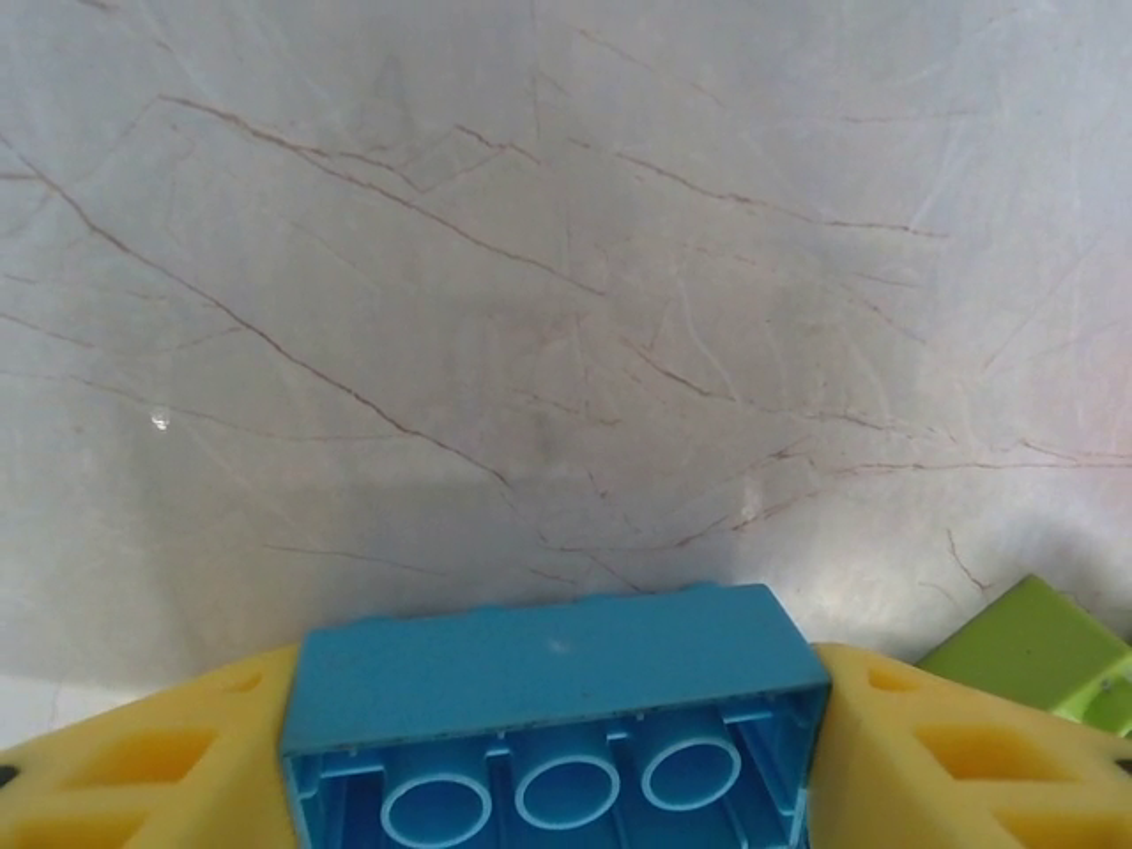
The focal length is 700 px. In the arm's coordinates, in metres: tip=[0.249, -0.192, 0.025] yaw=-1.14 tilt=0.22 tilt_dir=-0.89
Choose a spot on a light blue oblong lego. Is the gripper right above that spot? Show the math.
Light blue oblong lego: at (549, 673)
Going straight down, the gripper lands at: (561, 689)
Gap right in the picture ~ -0.003 m
Gap up in the picture ~ 0.010 m
Picture right, in the arm's axes = (cos(yaw), sin(yaw)) = (cos(-1.14), sin(-1.14)) = (0.418, -0.909)
Picture up, in the arm's axes = (-sin(yaw), cos(yaw)) = (0.909, 0.418)
Move = gap right * picture right + gap up * picture up = -0.003 * (0.418, -0.909) + 0.010 * (0.909, 0.418) = (0.008, 0.007) m
Goal = tip + move = (0.249, -0.192) + (0.008, 0.007) = (0.257, -0.185) m
Distance to move = sqrt(0.008**2 + 0.007**2) = 0.011 m
Lined up (within 0.02 m)? 0.011 < 0.02, so yes
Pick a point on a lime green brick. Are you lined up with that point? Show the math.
Lime green brick: at (1044, 655)
Going straight down, the gripper lands at: (561, 689)
Gap right in the picture ~ 0.076 m
Gap up in the picture ~ -0.005 m (as if seen from straight overhead; perspective puts the point's pixel above the landing spot)
Picture right, in the arm's axes = (cos(yaw), sin(yaw)) = (cos(-1.14), sin(-1.14)) = (0.418, -0.909)
Picture up, in the arm's axes = (-sin(yaw), cos(yaw)) = (0.909, 0.418)
Move = gap right * picture right + gap up * picture up = 0.076 * (0.418, -0.909) + (-0.005) * (0.909, 0.418) = (0.027, -0.071) m
Goal = tip + move = (0.249, -0.192) + (0.027, -0.071) = (0.276, -0.263) m
Distance to move = sqrt(0.027**2 + (-0.071)**2) = 0.076 m
Lined up (within 0.02 m)? 0.076 >= 0.02, so no
